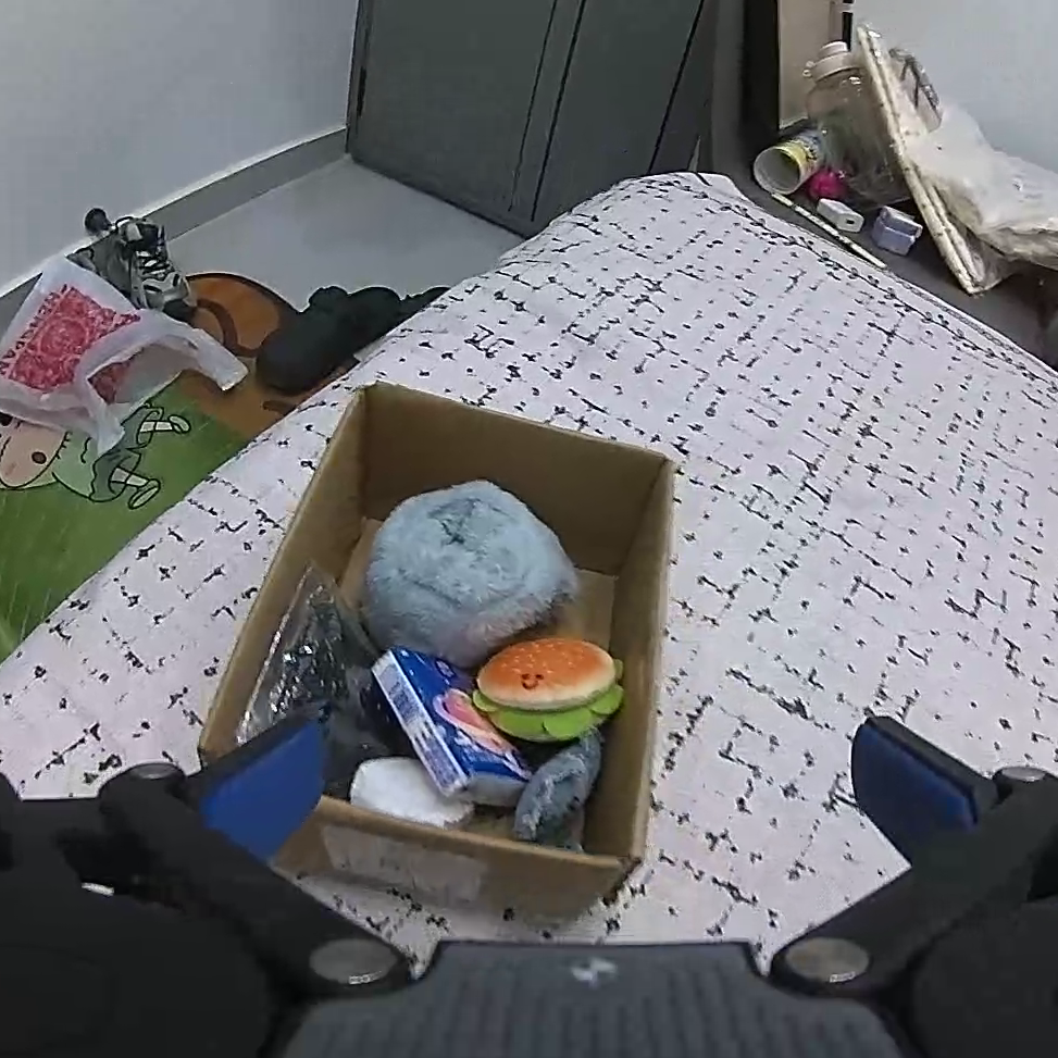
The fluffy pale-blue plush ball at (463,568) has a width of 8.9 cm.
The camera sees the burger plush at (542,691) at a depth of 31.6 cm.
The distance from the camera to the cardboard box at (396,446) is 38.2 cm.
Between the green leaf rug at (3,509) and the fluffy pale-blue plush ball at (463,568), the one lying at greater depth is the green leaf rug.
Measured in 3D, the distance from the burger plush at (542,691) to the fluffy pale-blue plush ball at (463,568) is 6.0 cm.
